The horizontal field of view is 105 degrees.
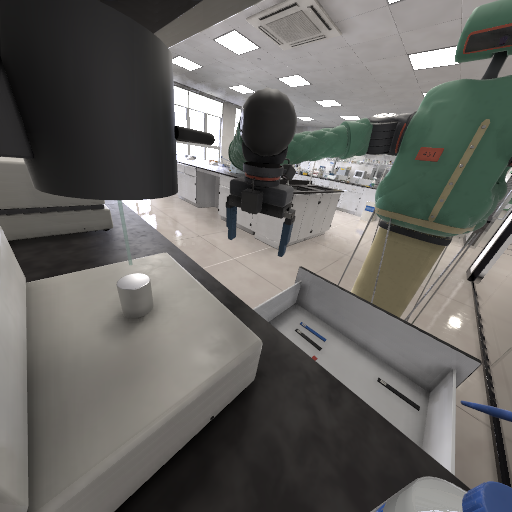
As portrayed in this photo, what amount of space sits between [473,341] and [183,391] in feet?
8.447

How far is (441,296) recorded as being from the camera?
233.0 cm

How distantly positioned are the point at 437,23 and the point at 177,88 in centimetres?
671.8

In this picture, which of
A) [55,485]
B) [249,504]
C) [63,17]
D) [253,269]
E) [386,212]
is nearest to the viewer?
[63,17]

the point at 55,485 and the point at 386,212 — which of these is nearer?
the point at 55,485

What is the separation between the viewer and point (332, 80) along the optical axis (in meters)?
4.331

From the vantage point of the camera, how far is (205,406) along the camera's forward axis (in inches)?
8.81

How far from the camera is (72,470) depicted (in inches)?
5.68

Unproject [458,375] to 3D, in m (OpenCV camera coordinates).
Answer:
(0.511, 0.301, 0.490)

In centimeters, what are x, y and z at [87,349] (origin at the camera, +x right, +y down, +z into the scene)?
(-19.6, 10.9, 22.6)

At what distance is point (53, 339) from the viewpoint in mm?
231

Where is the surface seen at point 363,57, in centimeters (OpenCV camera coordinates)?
(182.0, -336.1, 329.1)

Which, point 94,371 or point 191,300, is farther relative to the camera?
point 191,300

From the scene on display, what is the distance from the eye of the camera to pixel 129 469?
170mm

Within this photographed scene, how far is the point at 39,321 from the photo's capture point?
24.9 cm

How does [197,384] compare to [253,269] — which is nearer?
[197,384]

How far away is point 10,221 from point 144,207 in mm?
3669

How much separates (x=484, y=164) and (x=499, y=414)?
78.5cm

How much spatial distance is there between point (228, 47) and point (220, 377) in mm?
5311

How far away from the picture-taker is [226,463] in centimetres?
22.9

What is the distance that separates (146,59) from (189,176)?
444.1 centimetres

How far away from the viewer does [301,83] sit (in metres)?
4.755

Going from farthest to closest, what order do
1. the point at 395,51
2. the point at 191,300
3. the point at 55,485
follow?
the point at 395,51 > the point at 191,300 > the point at 55,485
